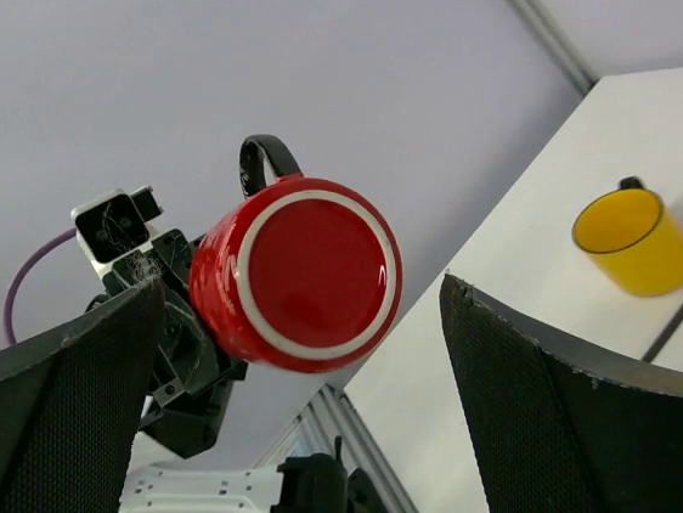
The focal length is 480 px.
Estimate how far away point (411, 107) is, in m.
0.803
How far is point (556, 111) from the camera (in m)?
0.872
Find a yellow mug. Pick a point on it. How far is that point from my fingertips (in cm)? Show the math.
Where the fingertips would meet: at (300, 288), depth ≈ 14.9 cm
Yellow mug: at (626, 230), depth ≈ 53.4 cm
Forward = object depth - fingertip depth = 53.4 - 14.9 = 38.5 cm
Right of the fingertips ≈ 36.6 cm
Down from the fingertips ≈ -1.2 cm
Total distance = √(forward² + right² + down²) = √(38.5² + 36.6² + (-1.2)²) = 53.1 cm
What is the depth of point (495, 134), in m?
0.851
